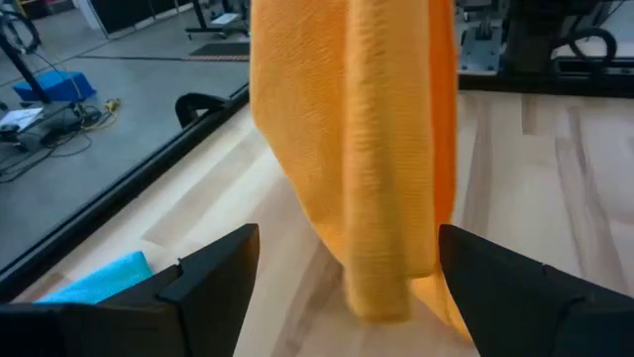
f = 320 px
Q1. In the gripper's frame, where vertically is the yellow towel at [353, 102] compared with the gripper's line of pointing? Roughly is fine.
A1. up 4 centimetres

